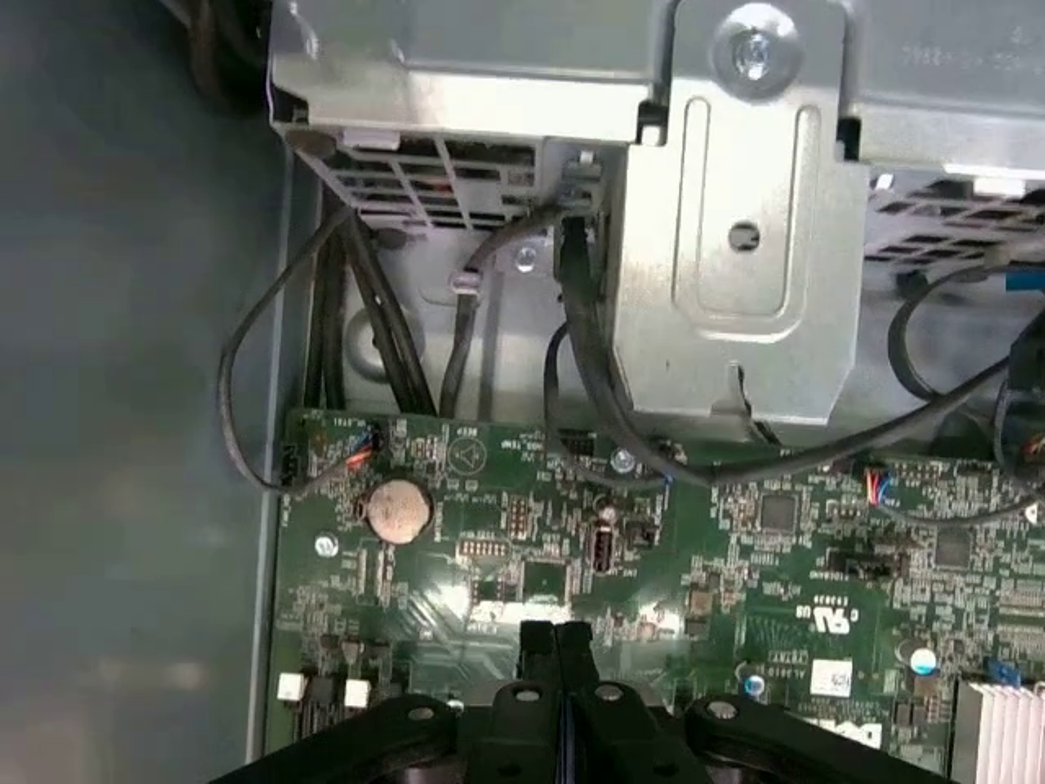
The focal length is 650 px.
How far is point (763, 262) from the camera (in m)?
0.127
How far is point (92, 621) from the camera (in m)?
0.124
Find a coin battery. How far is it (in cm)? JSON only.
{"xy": [397, 512], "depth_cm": 20.5}
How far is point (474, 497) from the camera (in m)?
0.211
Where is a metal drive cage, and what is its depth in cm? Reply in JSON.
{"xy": [735, 213], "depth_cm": 12.7}
